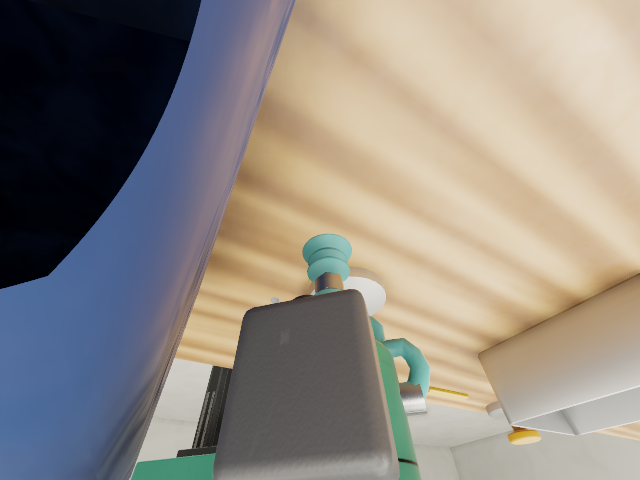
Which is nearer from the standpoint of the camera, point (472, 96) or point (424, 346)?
point (472, 96)

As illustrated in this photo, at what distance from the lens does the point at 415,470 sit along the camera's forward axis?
0.214 feet

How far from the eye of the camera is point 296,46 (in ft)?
0.468

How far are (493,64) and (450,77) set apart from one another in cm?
2.3

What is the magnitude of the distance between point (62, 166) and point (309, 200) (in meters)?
0.169

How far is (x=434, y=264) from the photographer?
10.36 inches

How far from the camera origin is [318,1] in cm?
13.1

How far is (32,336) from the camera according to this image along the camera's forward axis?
1.6 cm

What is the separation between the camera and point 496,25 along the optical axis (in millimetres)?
139

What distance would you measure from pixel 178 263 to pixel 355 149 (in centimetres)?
16.7

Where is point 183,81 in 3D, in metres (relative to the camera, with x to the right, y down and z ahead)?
(-0.008, -0.010, 0.016)

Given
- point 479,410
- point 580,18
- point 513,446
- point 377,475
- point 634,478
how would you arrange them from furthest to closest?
point 513,446 → point 634,478 → point 479,410 → point 580,18 → point 377,475

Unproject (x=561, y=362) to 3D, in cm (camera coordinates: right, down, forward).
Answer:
(27.7, 14.1, 31.0)

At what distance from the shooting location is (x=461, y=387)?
1.622ft

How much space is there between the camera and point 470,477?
4.584 metres

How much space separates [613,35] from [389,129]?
4.80 inches

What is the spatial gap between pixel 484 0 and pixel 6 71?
0.252 metres

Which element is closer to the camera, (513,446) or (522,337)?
(522,337)

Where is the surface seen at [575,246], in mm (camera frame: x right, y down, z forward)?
(239, 6, 253)

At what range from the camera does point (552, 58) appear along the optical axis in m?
0.150

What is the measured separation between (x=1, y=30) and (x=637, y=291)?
1.732 feet

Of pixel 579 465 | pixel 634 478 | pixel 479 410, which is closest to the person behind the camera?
pixel 479 410

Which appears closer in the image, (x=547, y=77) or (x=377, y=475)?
(x=377, y=475)
